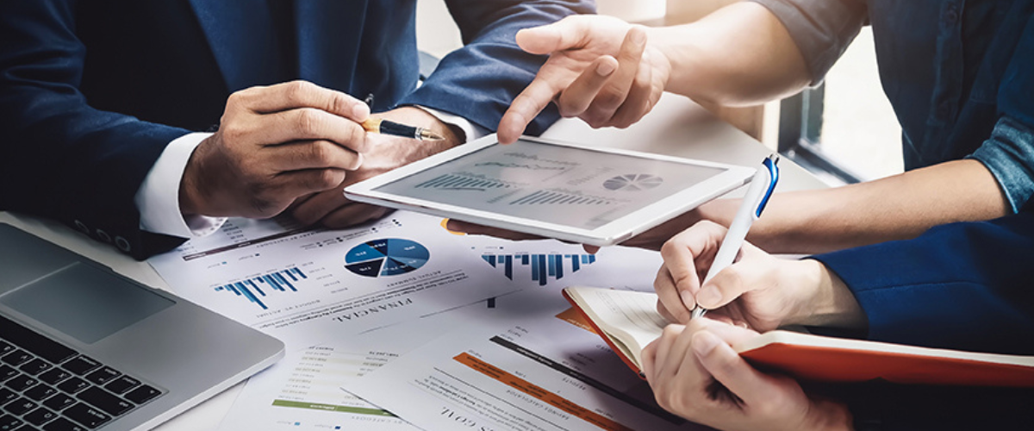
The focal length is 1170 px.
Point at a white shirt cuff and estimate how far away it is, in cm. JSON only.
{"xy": [169, 193], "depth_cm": 84.7}
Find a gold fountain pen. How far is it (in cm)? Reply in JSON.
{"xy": [399, 129], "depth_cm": 79.6}
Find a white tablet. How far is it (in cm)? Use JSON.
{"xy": [552, 187], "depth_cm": 76.6}
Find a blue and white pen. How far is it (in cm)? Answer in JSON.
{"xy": [744, 219], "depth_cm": 67.7}
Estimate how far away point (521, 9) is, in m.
1.10
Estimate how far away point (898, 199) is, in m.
0.79
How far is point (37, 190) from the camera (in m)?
0.88
